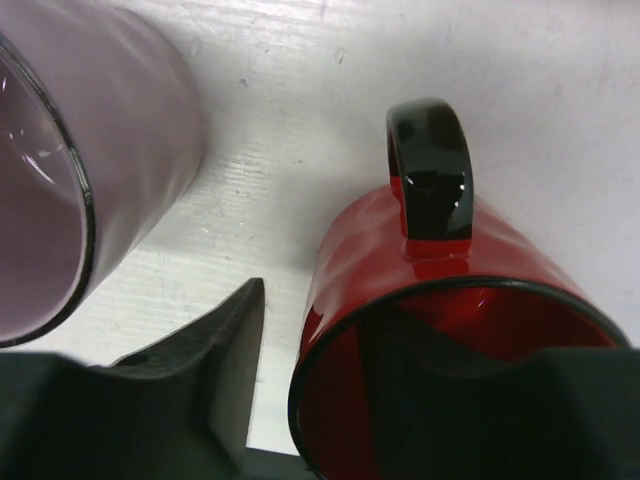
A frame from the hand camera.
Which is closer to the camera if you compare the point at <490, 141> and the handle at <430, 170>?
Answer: The handle at <430, 170>
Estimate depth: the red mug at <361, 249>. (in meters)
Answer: 0.112 m
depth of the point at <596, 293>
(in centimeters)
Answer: 17.6 cm
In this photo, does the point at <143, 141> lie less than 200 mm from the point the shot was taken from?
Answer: Yes
